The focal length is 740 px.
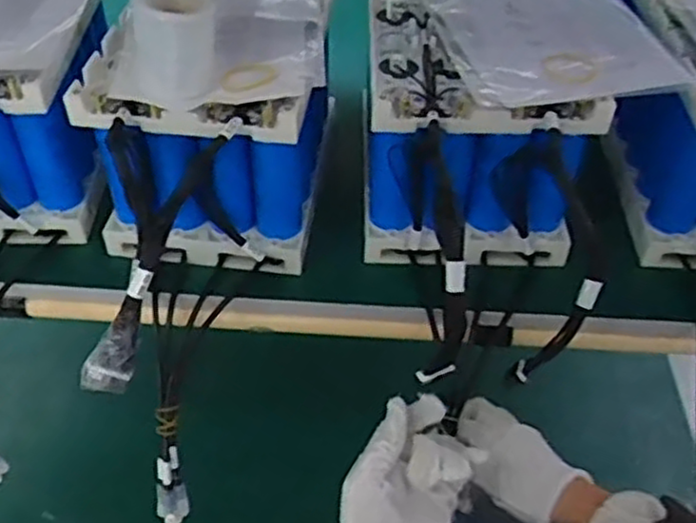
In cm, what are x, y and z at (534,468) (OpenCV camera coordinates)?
(13.7, 15.2, 55.6)

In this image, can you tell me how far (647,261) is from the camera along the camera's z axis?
2.152ft

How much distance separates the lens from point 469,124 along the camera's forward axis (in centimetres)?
55.1

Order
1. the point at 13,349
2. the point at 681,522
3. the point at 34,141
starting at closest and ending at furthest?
the point at 681,522 → the point at 34,141 → the point at 13,349

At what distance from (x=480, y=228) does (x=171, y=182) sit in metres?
0.26

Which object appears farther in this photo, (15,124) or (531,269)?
(531,269)

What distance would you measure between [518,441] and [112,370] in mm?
309

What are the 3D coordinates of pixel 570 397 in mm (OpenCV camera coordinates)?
(314, 193, 1072)

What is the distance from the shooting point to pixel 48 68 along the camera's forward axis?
552mm

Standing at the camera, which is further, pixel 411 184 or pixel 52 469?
pixel 52 469

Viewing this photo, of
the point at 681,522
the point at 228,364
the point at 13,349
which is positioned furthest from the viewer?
the point at 13,349

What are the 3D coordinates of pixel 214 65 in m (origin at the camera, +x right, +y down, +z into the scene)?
(-0.101, -0.148, 0.554)

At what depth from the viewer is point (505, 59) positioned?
591mm

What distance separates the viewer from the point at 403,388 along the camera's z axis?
3.333 ft

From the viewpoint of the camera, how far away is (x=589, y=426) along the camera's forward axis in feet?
3.49

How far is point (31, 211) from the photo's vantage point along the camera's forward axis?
2.088 ft

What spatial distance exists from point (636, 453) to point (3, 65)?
93.6 centimetres

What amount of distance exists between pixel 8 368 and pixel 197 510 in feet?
1.29

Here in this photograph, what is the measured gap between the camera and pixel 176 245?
637 mm

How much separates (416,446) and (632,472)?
67.7cm

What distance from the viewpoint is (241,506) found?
1.01 m

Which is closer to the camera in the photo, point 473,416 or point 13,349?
point 473,416

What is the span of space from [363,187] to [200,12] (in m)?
0.22
